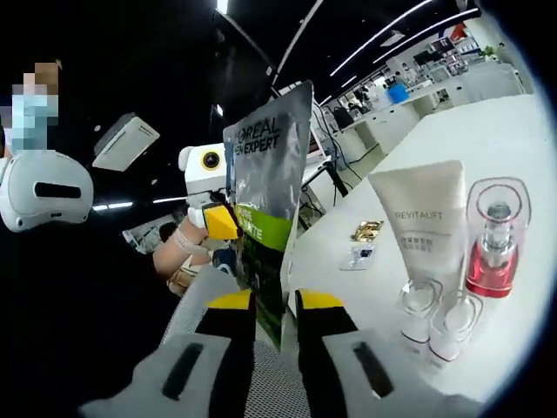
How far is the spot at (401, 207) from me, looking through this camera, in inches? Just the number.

3.4

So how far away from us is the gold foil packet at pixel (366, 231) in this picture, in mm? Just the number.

355

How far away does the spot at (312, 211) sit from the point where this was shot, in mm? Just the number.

2391

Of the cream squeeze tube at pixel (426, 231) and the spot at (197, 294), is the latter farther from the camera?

yes

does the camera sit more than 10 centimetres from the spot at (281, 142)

no

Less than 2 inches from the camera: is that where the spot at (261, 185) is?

no

